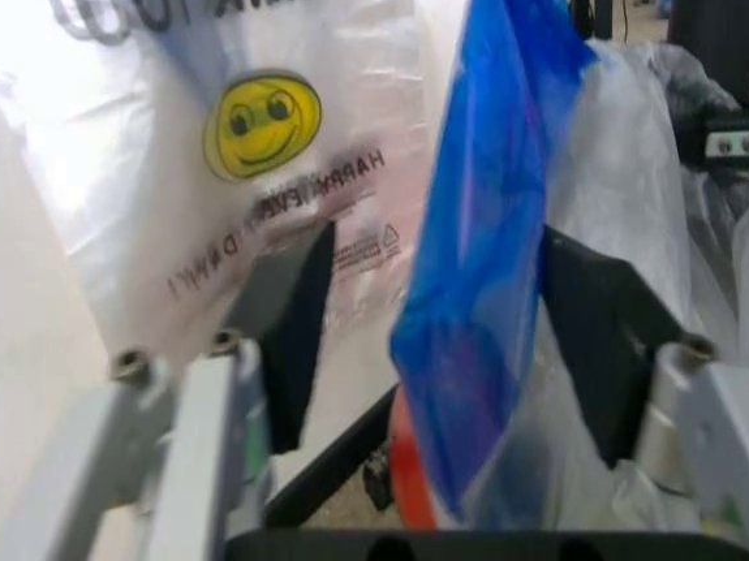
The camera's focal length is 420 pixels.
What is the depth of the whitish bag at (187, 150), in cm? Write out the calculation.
Physical span ~ 31.9 cm
Opposite edges: (24, 150), (427, 150)
Span in pixels = 427 - 24 = 403 px
Depth = focal length * physical span / span in pixels = 420 * 31.9 / 403 = 33.2 cm
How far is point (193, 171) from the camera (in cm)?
30.1
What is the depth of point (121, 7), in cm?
25.3
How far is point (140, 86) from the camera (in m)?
0.263
